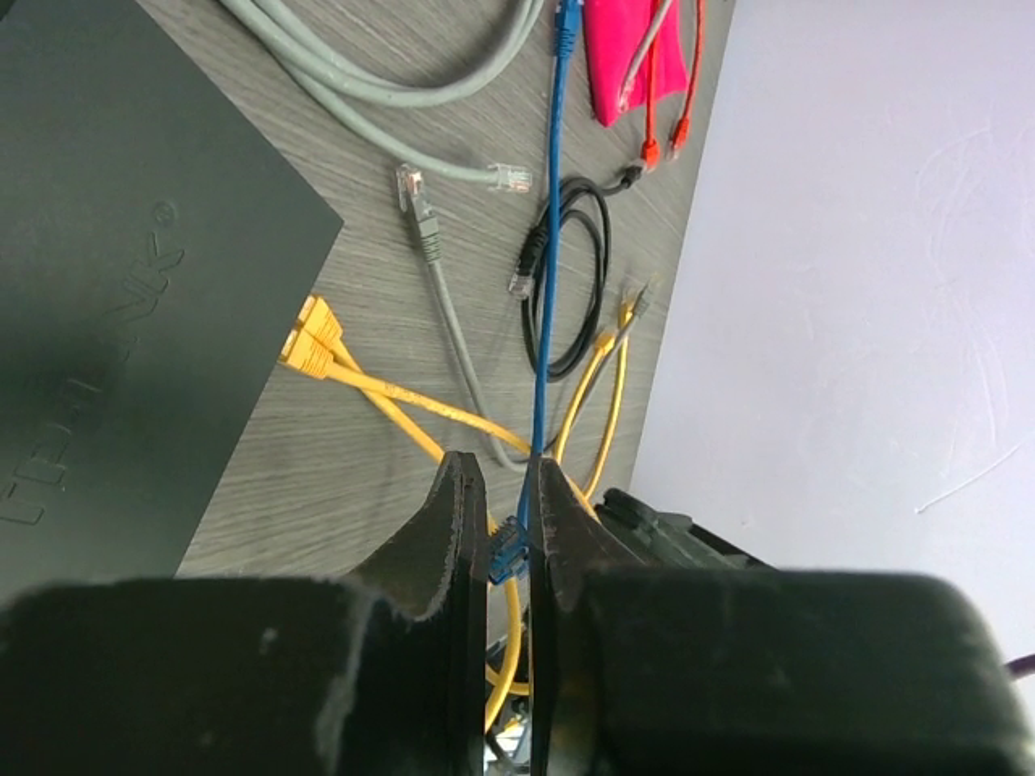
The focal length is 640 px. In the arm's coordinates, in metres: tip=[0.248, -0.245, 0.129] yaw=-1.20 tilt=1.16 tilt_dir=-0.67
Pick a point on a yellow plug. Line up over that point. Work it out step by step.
Yellow plug: at (303, 354)
Spot straight below the gripper: (234, 400)
Gap right in the picture ≈ 0.036 m
Gap up in the picture ≈ 0.001 m
Picture right, in the arm's axes = (cos(yaw), sin(yaw)) = (cos(-1.20), sin(-1.20)) = (0.362, -0.932)
Picture up, in the arm's axes = (-sin(yaw), cos(yaw)) = (0.932, 0.362)
Move = gap right * picture right + gap up * picture up = 0.036 * (0.362, -0.932) + 0.001 * (0.932, 0.362) = (0.014, -0.033) m
Goal = tip + move = (0.248, -0.245) + (0.014, -0.033) = (0.262, -0.278) m
Length of the move = sqrt(0.014^2 + (-0.033)^2) = 0.036 m
Lined up to begin with (within 0.02 m)? 0.036 >= 0.02, so no
